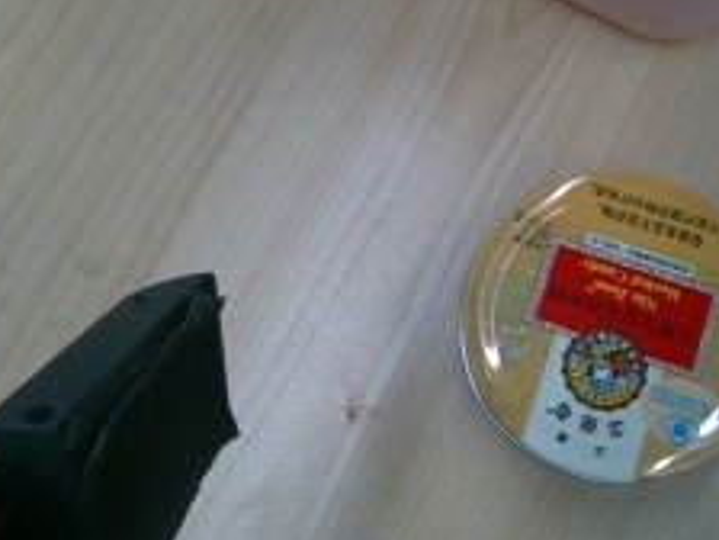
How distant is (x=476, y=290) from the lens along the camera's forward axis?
0.156 m

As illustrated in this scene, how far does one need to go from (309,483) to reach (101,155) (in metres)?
0.108

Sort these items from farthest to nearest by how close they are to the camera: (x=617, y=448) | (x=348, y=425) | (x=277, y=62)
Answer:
(x=277, y=62) → (x=348, y=425) → (x=617, y=448)

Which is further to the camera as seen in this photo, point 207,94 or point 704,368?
point 207,94

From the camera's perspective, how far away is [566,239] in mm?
155

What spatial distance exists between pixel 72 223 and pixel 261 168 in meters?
0.054

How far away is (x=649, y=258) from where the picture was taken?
0.497 feet

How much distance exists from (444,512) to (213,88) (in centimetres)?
13.1

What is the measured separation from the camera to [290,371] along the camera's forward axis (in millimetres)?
182

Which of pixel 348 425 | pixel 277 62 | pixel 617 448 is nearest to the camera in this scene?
pixel 617 448

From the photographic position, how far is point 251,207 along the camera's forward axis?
0.635 ft

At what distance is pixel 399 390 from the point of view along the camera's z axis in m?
0.177

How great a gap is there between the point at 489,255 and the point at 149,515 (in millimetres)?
99

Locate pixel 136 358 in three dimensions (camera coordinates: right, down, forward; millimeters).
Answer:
(-24, 10, 78)

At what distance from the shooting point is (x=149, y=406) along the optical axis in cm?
7.8

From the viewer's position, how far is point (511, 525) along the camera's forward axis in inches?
6.56

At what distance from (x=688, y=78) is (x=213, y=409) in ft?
0.522

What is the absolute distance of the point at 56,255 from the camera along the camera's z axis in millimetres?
199

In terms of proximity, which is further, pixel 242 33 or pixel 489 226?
pixel 242 33

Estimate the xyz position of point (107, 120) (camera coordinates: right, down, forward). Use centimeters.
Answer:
(-7.1, -4.2, 20.5)

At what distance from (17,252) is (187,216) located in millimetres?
48

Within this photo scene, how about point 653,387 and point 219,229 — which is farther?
point 219,229

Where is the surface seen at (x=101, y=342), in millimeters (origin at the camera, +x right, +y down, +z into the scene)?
(-28, 8, 80)
